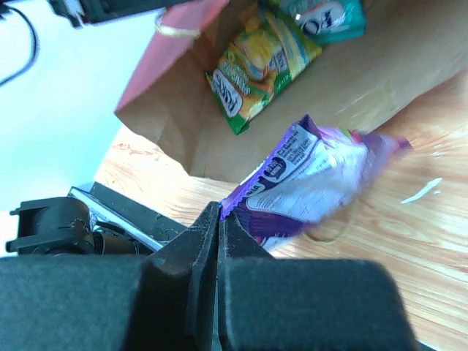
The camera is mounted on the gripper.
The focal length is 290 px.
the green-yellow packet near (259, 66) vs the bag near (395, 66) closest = The bag
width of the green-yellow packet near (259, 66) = 0.142 meters
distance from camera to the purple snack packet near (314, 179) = 0.144 meters
